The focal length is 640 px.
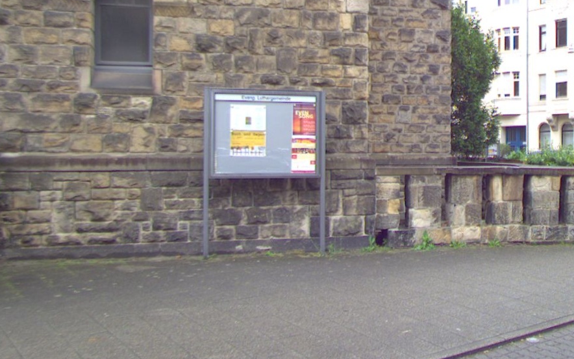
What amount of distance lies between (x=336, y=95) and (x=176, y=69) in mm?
2005

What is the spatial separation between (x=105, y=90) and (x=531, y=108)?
44483mm

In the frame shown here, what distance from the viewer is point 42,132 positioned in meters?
8.24

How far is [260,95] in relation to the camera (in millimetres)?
8124

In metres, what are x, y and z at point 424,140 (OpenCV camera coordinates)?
(2.60, -0.69, 11.93)

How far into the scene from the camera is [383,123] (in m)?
11.8

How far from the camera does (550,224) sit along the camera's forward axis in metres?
8.80

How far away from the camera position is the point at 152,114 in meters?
8.35

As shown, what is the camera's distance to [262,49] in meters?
8.43

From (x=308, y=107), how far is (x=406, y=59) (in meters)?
4.32

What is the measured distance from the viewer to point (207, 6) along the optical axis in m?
8.32

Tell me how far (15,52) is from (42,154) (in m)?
1.18

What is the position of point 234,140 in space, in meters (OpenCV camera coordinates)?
(-0.60, -0.46, 8.14)

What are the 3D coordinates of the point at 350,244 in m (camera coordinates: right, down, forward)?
(0.86, 0.82, 8.55)

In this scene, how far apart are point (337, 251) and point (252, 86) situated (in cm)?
230

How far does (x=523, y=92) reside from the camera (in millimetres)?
47898

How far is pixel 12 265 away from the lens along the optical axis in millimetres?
7857

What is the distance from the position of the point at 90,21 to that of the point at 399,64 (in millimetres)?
5646
